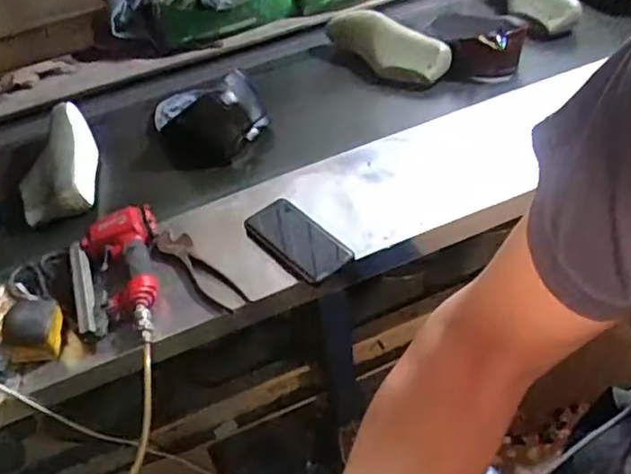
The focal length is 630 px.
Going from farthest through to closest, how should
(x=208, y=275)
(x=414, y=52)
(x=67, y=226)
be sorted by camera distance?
(x=414, y=52), (x=67, y=226), (x=208, y=275)

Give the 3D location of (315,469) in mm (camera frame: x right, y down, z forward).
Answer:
(0, 569, 1531)

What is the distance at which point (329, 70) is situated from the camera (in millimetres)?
1241

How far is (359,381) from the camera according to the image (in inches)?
58.57

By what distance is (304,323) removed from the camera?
1.384 metres

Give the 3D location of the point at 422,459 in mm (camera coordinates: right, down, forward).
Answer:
(68, 142, 400)

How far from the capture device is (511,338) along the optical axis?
0.409m

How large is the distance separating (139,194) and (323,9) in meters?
0.559

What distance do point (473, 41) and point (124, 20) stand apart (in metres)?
0.678

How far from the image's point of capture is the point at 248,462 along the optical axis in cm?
148.6

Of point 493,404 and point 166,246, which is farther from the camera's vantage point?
point 166,246

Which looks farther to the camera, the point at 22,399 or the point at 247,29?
the point at 247,29

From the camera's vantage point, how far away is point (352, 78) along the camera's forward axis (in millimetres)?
1222

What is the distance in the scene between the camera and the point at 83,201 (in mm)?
1057

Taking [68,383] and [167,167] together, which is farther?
[167,167]

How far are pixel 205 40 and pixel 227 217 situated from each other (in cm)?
49.3

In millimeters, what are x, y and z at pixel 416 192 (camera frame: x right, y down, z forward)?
(157, -69, 983)

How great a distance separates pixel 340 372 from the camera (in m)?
1.475

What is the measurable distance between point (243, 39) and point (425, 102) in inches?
16.57

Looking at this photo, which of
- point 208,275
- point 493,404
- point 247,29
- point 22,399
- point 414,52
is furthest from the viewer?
point 247,29

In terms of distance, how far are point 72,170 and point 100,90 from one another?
0.878ft

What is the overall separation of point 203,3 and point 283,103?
279 mm

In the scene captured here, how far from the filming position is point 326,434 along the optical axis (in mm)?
1518
